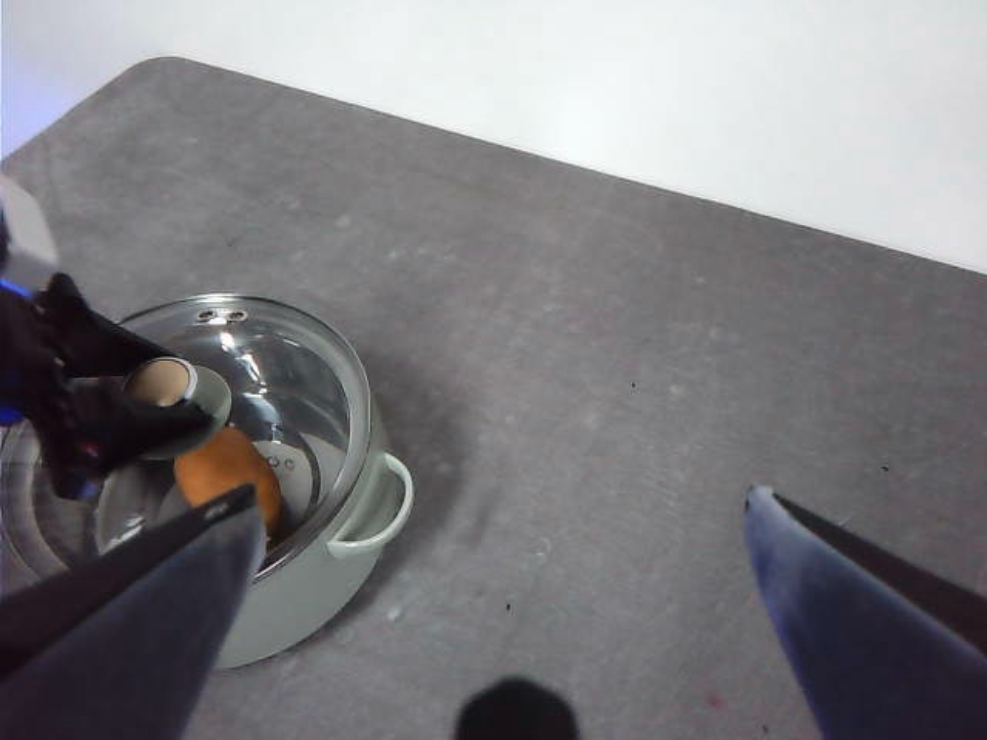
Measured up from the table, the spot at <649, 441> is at 0 inches.
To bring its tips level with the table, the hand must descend 16 inches.
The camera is 21 inches above the table.
